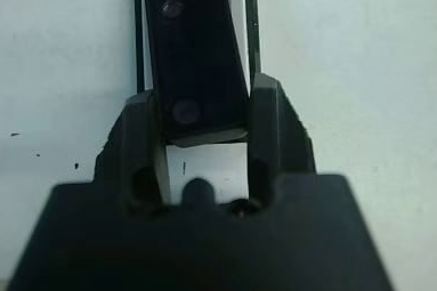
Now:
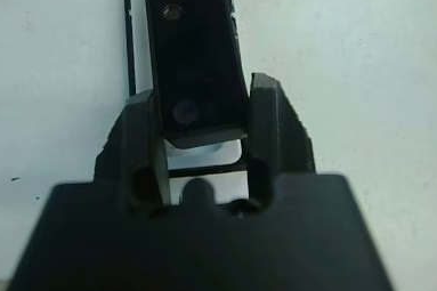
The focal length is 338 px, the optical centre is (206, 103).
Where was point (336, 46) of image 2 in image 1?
[360, 14]
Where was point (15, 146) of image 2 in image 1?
[14, 100]
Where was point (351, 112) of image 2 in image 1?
[369, 86]
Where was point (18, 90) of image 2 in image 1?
[17, 40]
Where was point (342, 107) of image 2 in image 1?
[360, 81]
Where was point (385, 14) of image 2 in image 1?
out of view
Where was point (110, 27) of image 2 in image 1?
out of view
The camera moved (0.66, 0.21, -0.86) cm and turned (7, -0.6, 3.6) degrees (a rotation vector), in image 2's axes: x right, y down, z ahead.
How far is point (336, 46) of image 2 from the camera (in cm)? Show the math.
Match in image 1: (360, 14)
Lens distortion: small
Corrected for the turn = (360, 14) rotated by (-7, 0.6, -3.6) degrees = (356, 47)
Disparity in x = 356 − 336 = 20 px
Pixels from centre = 356 − 206 = 150 px
Depth = (focal length × move right − pixels from centre × move ahead) / disparity = (338 × 0.66 − 150 × (-0.86)) / 20 = (223.08 − (-129)) / 20 = 352.08 / 20 = 17.6 cm
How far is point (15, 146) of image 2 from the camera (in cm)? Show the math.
Match in image 1: (14, 100)
Lens distortion: small
Corrected for the turn = (14, 100) rotated by (-7, 0.6, -3.6) degrees = (19, 153)
Disparity in y = 153 − 146 = 7 px, too small to triangulate
Estimated depth ≈ 16.6 cm
